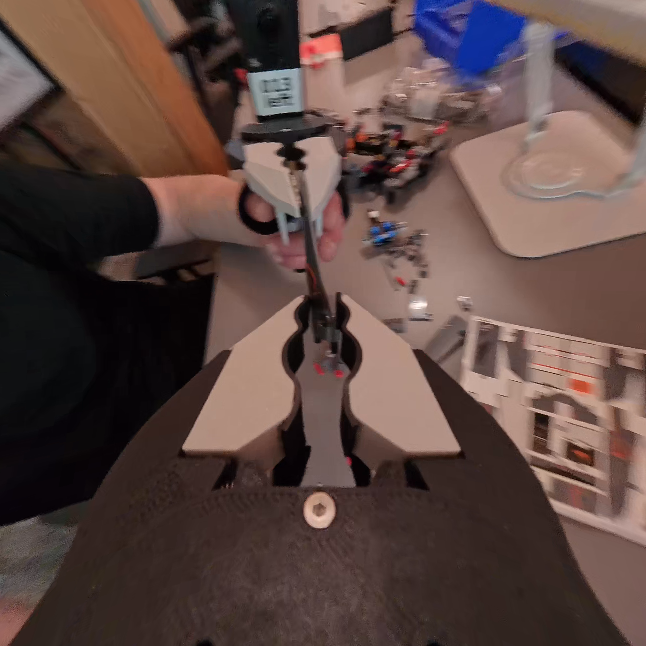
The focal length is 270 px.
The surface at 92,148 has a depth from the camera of 79.8 in.
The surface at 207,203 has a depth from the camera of 15.1 in.
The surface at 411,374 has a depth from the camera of 3.3 in.
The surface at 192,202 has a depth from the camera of 15.6 in.
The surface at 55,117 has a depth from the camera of 79.2 in.
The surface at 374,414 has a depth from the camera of 2.8 in.
